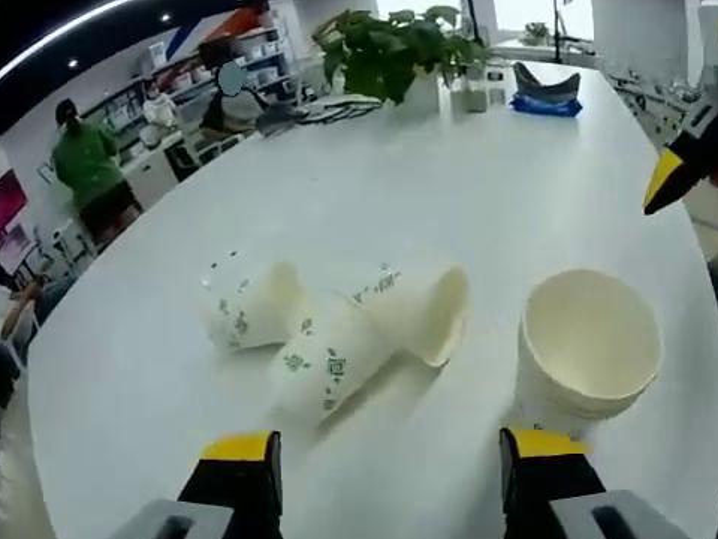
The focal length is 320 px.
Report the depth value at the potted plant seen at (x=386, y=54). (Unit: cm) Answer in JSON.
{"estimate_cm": 55.9}

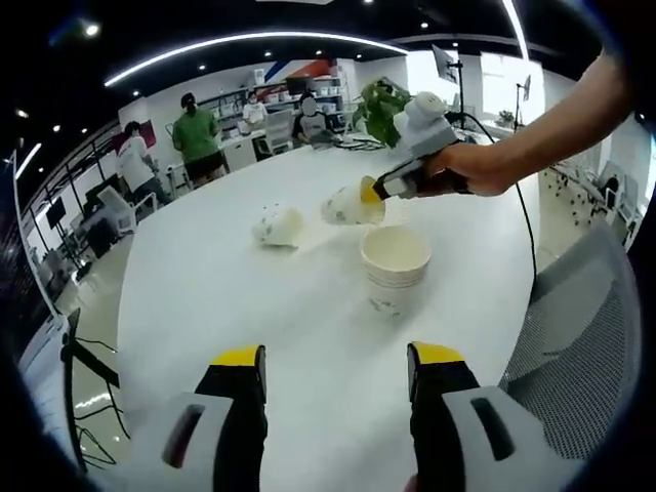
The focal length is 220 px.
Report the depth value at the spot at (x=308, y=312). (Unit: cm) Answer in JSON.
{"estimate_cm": 29.4}

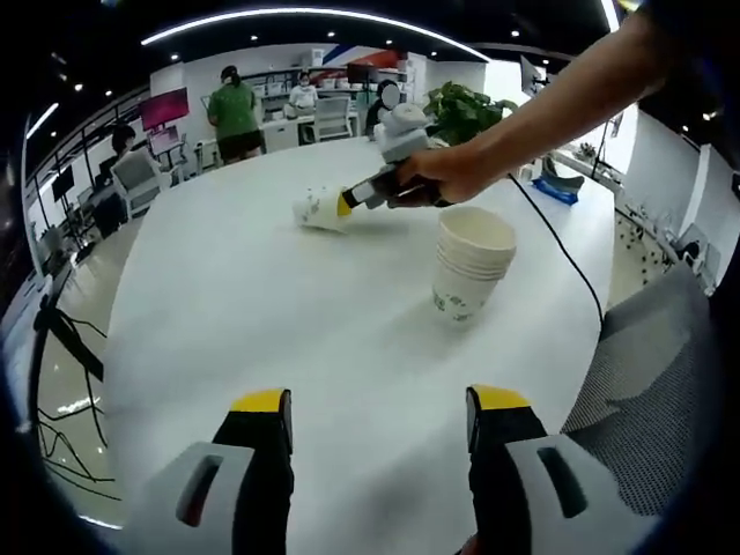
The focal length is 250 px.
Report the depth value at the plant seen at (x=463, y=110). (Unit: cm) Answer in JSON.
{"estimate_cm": 60.4}

